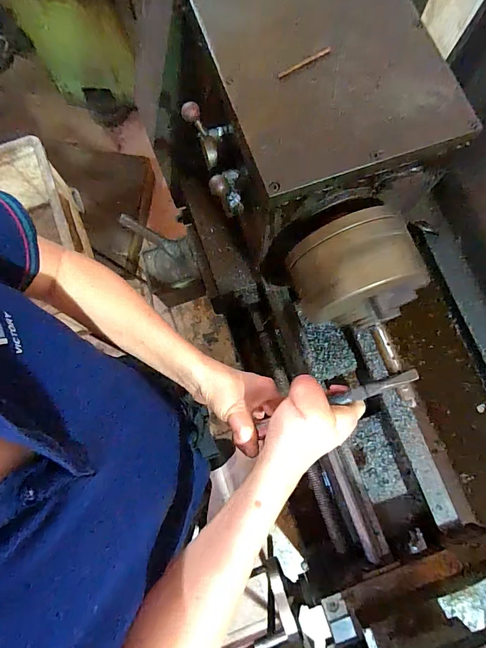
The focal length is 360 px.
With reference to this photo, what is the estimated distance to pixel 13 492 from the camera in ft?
0.61

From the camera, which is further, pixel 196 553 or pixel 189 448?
pixel 189 448

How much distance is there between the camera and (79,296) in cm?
39.0

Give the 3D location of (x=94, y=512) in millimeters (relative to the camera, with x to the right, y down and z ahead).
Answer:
(-96, 122, 235)

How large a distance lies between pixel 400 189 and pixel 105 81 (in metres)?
1.55

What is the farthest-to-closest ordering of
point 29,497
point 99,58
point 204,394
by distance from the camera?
point 99,58 → point 204,394 → point 29,497

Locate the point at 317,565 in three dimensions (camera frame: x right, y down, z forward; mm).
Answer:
(105, 340, 512)

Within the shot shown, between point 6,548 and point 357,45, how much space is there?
1.517ft

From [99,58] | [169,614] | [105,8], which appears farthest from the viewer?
[99,58]

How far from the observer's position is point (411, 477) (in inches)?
19.23

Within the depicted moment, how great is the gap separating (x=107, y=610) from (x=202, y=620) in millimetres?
79

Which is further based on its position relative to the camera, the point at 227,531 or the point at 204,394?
the point at 204,394

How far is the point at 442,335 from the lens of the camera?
0.69 metres

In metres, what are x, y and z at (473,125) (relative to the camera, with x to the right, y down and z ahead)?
(0.203, -0.175, 0.320)

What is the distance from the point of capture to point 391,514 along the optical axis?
0.48 m

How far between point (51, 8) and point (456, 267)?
147.7cm

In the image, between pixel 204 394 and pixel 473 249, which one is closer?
pixel 204 394

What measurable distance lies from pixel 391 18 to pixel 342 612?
617mm

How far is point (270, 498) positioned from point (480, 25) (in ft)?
2.22

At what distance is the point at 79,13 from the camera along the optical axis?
1195mm

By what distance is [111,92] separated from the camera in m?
1.51

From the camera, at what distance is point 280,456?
32.3cm

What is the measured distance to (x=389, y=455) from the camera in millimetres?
500
